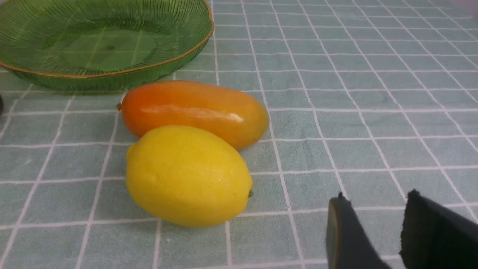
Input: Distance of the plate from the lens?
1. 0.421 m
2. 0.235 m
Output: 1.
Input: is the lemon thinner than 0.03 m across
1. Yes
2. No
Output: 2.
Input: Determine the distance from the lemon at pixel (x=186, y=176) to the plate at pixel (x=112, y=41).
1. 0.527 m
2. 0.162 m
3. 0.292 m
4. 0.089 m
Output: 3.
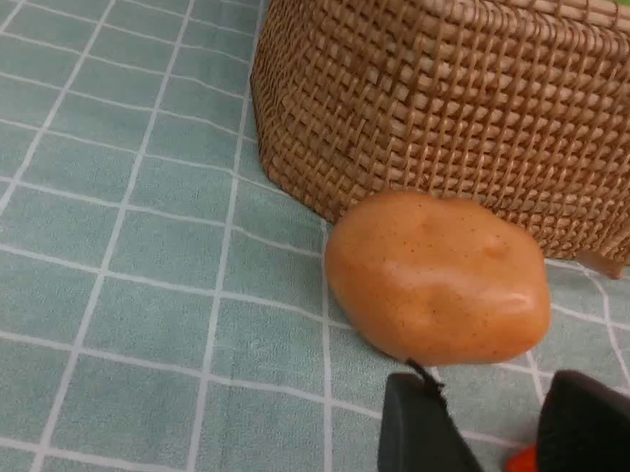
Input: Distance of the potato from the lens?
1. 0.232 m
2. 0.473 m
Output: 1.
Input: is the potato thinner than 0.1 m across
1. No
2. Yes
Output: 2.
